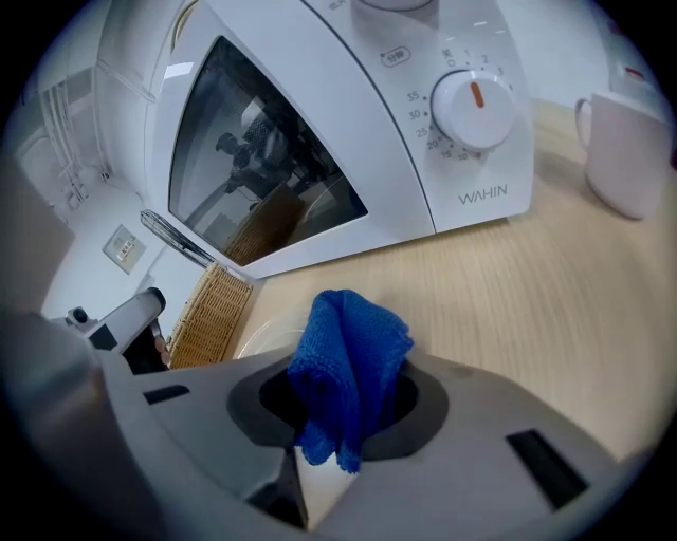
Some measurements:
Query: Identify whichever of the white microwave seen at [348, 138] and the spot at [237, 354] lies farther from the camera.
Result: The spot at [237, 354].
